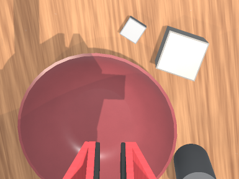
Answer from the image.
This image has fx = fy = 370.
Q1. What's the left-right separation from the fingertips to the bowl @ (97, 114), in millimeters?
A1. 17 millimeters left to line up with the bowl @ (97, 114).

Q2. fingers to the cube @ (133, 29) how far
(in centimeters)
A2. Distance is 27.4 centimeters.

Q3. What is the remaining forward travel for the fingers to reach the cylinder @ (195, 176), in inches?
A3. Estimated 6.1 inches.

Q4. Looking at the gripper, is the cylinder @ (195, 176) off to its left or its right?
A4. Going by the photo, right.

